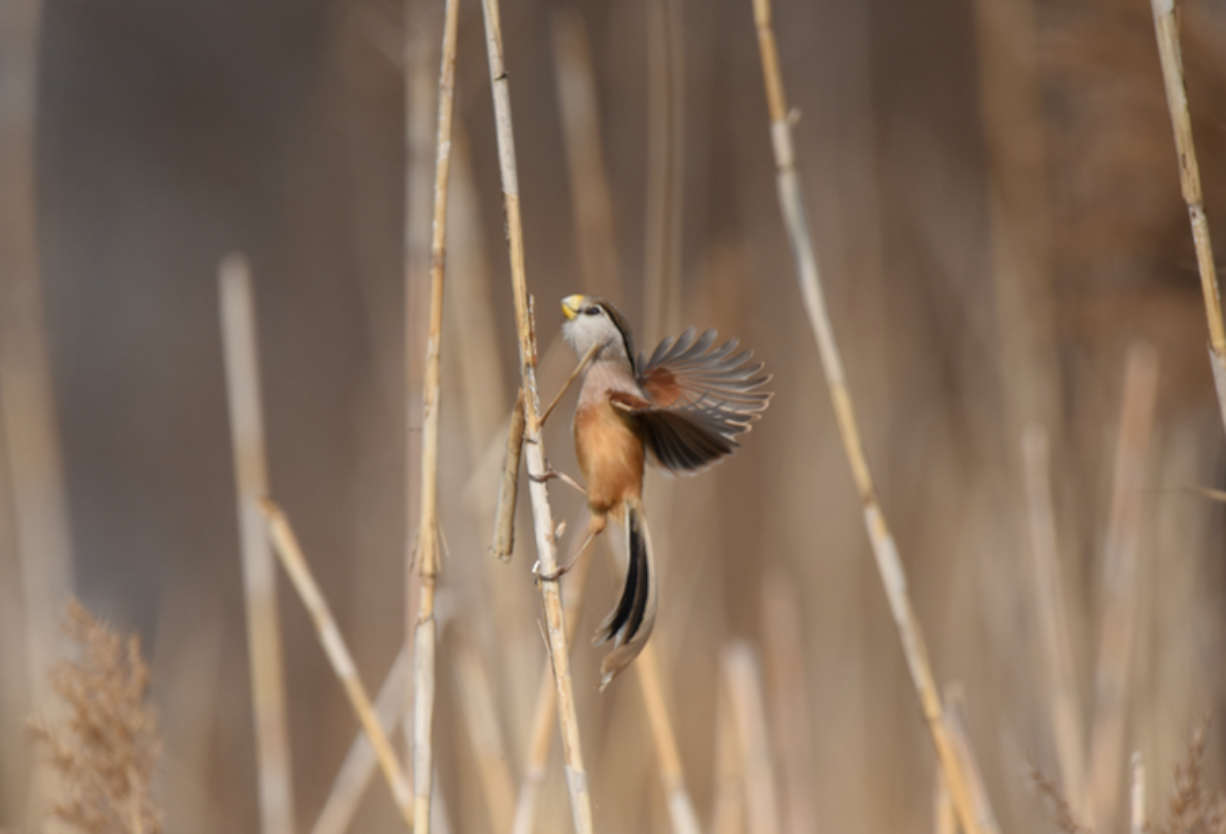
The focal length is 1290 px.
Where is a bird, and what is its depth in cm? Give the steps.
Pixel: (644, 429)
Opposite edges: (608, 684), (667, 337)
Apparent size = sqrt((667 - 608)^2 + (684 - 337)^2) = 352 px
Actual size ≈ 13.0 cm
Distance from the camera = focal length * actual size / apparent size = 1290 * 13.0 / 352 = 47.6 cm
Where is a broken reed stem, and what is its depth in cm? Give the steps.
Pixel: (1055, 618)
Opposite edges: (1032, 425), (1081, 815)
Apparent size = sqrt((1081 - 1032)^2 + (815 - 425)^2) = 393 px
Actual size ≈ 23.4 cm
Distance from the camera = focal length * actual size / apparent size = 1290 * 23.4 / 393 = 76.8 cm
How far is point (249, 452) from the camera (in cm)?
69.8
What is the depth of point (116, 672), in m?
0.547
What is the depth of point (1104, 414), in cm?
104.3
